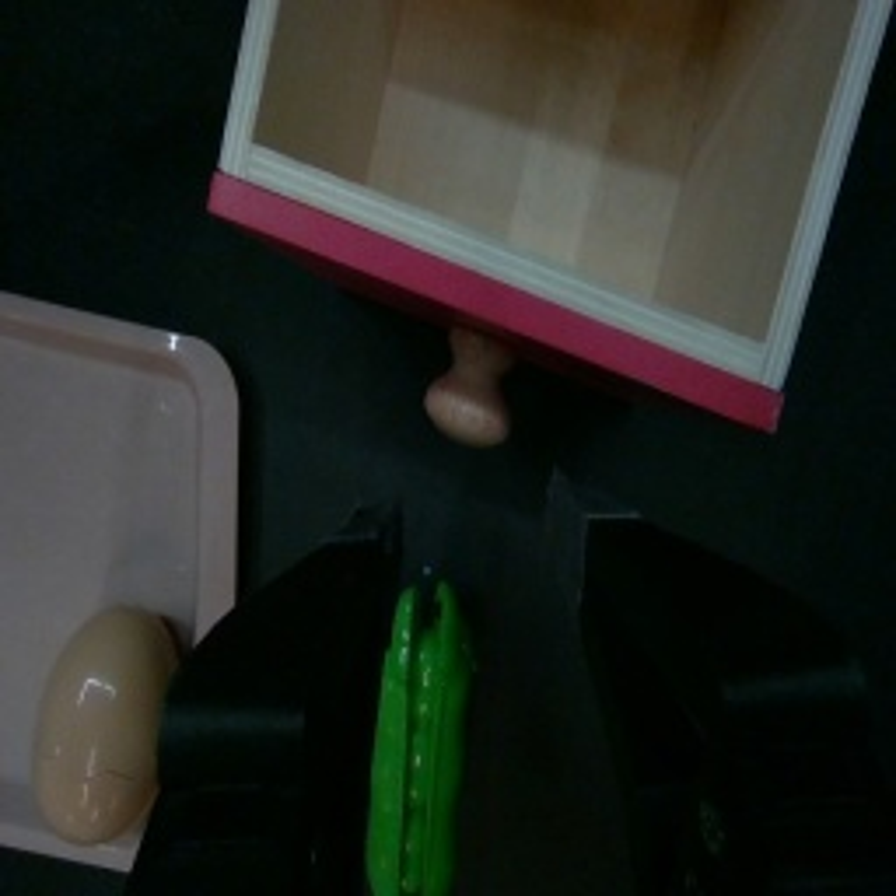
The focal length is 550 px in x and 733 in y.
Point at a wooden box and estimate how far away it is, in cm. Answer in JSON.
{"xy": [642, 190], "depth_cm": 21.4}
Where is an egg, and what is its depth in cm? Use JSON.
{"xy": [103, 694], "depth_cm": 18.3}
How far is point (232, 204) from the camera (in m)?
0.129
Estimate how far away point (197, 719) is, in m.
0.070
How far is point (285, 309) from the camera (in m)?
0.218
